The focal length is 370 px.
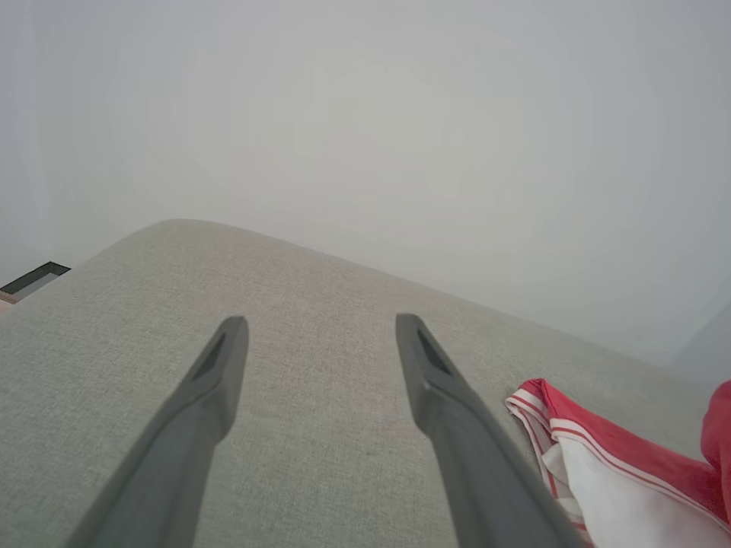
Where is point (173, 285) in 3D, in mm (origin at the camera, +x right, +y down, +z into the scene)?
(-196, 12, 361)

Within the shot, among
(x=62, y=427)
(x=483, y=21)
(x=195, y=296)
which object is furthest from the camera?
(x=483, y=21)

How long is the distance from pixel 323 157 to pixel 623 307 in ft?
2.119

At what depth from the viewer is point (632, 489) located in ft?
0.878

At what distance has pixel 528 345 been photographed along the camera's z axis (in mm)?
464

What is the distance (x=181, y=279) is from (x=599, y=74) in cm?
65.3

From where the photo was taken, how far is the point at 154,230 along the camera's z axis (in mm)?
466

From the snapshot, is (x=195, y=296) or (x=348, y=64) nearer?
(x=195, y=296)

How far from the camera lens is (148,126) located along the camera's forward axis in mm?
673

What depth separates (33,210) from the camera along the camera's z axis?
2.468ft

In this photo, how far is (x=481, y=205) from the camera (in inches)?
27.25

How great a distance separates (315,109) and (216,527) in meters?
0.614

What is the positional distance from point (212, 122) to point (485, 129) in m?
0.472

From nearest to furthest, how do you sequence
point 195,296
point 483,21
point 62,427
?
point 62,427 → point 195,296 → point 483,21

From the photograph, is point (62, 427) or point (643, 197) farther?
point (643, 197)

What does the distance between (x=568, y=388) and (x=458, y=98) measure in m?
0.456

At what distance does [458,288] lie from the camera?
2.511 feet

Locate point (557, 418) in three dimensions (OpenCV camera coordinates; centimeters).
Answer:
(15.1, 11.5, 30.3)

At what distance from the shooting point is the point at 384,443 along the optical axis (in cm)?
26.9

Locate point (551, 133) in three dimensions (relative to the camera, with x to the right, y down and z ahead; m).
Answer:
(0.296, -0.224, 0.630)

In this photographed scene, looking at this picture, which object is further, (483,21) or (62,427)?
(483,21)

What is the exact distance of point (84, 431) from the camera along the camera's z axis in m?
0.211

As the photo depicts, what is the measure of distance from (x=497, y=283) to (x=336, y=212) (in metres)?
0.345
